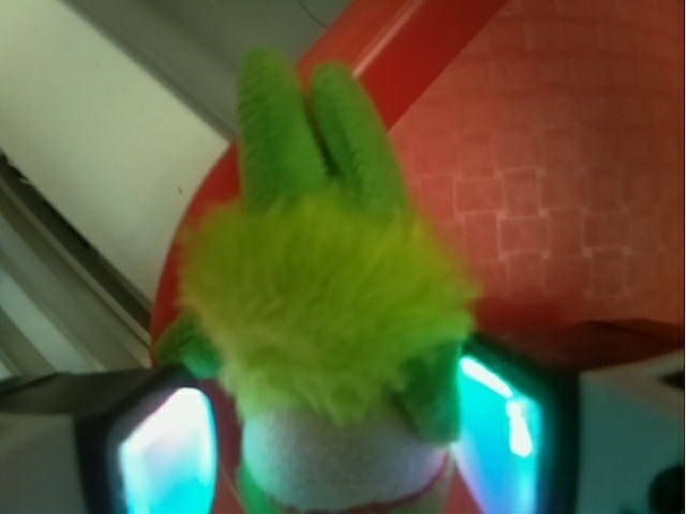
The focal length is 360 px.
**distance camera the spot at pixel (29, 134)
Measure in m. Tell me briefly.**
0.093 m, roughly.

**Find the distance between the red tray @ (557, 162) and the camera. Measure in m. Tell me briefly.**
0.067 m from the camera.

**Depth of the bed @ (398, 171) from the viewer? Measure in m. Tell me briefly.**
I don't see the bed anywhere in the frame.

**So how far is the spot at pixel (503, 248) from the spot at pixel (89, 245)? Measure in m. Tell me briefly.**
Roughly 0.101 m in a straight line.

